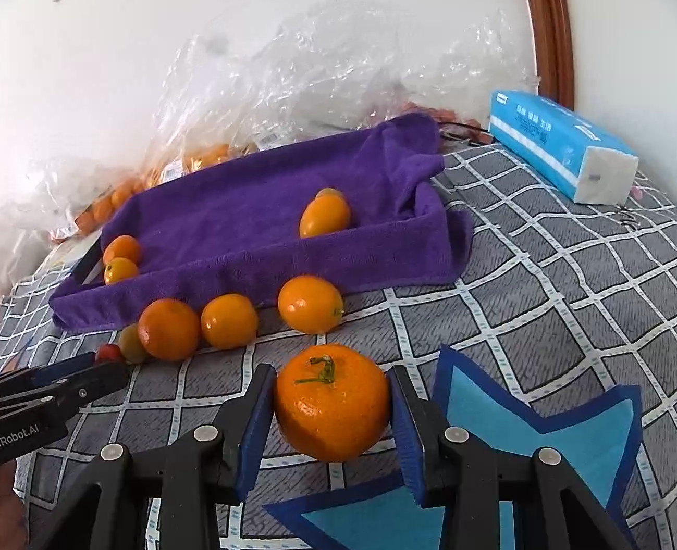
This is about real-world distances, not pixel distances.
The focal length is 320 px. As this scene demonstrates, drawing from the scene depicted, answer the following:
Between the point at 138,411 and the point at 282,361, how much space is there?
9.4 cm

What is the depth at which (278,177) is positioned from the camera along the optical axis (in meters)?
0.340

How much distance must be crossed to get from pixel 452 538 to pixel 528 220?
0.214 meters

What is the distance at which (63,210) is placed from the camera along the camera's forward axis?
355 mm

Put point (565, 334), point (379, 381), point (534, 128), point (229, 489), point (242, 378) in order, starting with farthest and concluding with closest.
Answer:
point (534, 128)
point (242, 378)
point (565, 334)
point (379, 381)
point (229, 489)

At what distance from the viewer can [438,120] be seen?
1.152 feet

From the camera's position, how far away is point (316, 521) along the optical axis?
9.2 centimetres

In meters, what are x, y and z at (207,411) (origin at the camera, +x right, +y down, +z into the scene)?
(-0.067, 0.069, 0.144)

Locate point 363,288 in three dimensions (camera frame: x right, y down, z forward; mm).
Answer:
(14, 8, 185)

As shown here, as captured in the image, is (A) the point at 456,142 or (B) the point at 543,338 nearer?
(B) the point at 543,338

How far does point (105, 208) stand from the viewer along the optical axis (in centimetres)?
41.5

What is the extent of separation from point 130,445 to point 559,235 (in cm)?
29.2

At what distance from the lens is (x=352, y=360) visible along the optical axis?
10.5cm

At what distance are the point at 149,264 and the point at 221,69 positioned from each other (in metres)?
0.300

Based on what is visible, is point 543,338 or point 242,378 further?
point 242,378

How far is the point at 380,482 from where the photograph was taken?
0.103 metres

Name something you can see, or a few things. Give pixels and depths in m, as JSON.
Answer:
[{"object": "stemmed mandarin", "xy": [332, 401], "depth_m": 0.093}, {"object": "purple towel", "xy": [242, 219], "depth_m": 0.288}, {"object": "blue tissue pack", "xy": [560, 146], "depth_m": 0.204}]

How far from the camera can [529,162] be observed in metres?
0.258
